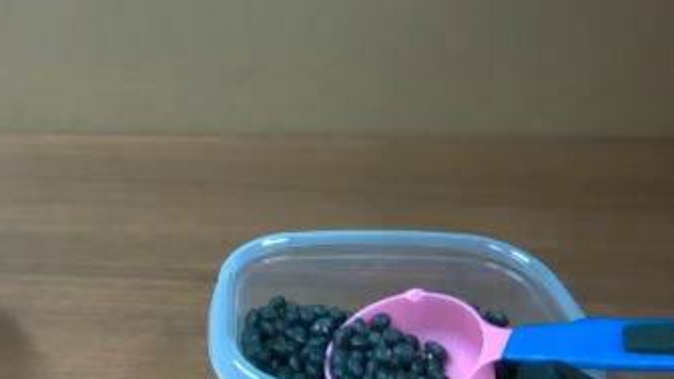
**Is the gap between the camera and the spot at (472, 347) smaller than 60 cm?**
Yes

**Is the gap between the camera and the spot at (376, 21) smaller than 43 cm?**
No

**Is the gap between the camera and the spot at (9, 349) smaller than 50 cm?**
Yes

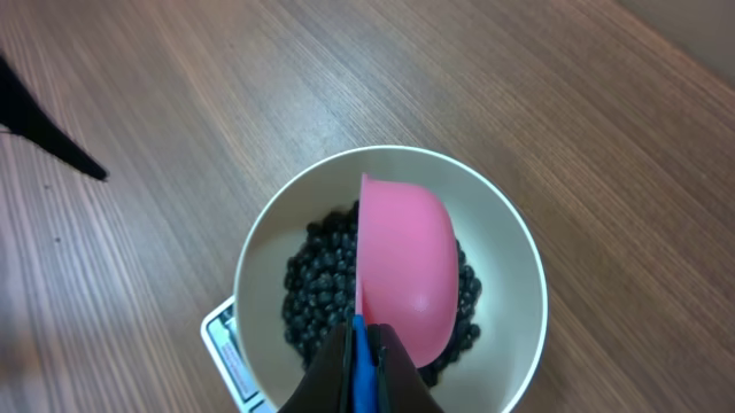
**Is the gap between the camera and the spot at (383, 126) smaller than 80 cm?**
Yes

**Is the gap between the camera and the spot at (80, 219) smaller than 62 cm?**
Yes

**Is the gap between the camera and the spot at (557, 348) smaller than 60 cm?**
Yes

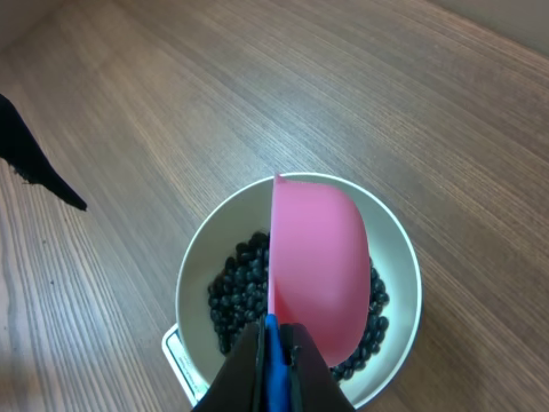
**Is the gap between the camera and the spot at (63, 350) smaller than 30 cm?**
No

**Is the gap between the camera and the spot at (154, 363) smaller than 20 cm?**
No

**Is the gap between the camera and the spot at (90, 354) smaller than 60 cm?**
Yes

